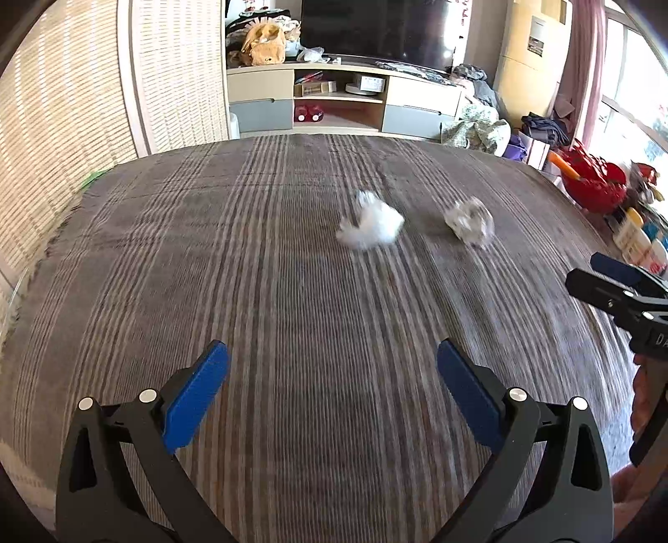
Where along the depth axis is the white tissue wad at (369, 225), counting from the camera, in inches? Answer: 8.0 in.
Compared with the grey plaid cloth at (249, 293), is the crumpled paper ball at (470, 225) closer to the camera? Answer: No.
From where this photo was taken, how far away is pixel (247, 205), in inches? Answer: 9.9 in.
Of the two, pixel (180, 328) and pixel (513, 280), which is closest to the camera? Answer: Pixel (180, 328).
